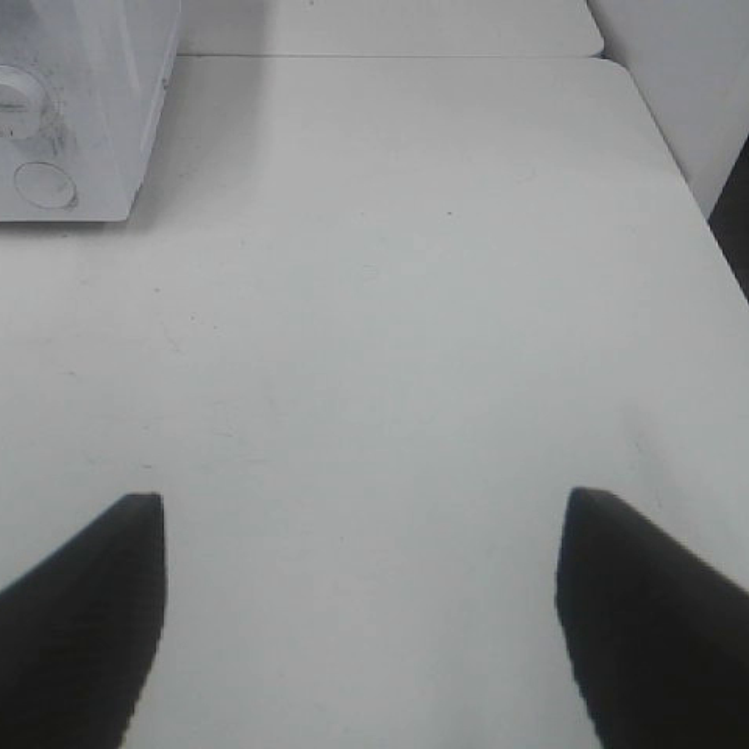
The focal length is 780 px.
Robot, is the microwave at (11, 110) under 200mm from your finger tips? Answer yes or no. no
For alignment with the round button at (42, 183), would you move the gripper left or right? left
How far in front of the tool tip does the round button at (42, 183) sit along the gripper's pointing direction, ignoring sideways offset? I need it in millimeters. approximately 393mm
